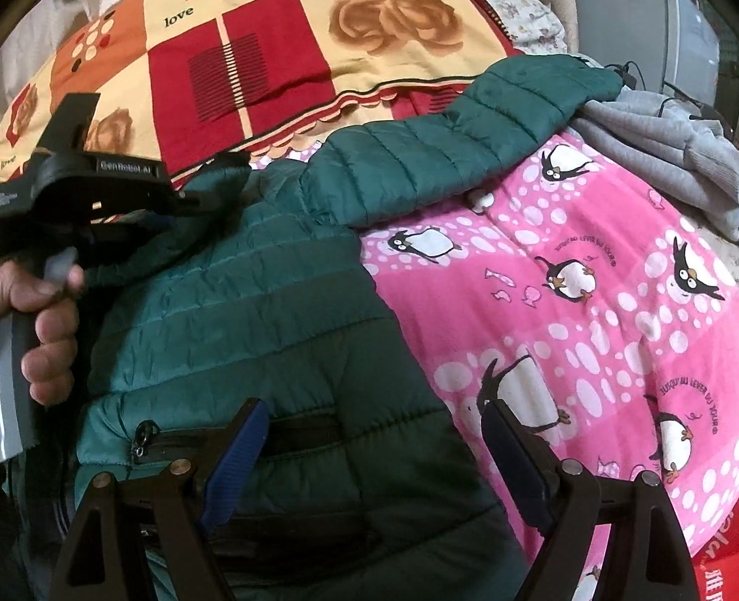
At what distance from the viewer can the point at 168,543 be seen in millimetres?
38

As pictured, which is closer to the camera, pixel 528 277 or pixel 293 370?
pixel 293 370

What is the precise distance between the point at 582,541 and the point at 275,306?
0.16 metres

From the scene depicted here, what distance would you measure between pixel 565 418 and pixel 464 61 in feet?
1.42

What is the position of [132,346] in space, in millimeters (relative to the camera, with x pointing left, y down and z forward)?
(146, 26, 147)

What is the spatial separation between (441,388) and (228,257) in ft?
0.56

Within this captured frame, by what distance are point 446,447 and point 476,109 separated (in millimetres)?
340

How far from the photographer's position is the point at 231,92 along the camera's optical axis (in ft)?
1.11

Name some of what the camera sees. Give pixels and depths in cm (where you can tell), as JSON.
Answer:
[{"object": "pink penguin blanket", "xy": [591, 266], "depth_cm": 18.4}, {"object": "dark green quilted jacket", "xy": [267, 292], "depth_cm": 17.1}, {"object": "grey garment", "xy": [667, 141]}, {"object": "pocket zip", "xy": [142, 440], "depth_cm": 11.0}]

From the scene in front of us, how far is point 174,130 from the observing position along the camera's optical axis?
0.34 metres

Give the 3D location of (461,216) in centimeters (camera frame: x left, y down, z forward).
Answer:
(-8.8, -8.2, 27.9)

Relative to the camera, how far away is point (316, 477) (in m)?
0.10

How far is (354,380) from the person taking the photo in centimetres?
12.6

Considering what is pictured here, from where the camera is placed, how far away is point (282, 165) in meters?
0.35

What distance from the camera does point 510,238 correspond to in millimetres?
252

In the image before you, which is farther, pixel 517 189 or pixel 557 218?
pixel 517 189

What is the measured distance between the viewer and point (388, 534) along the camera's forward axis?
85 millimetres

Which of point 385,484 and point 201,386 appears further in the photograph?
point 201,386
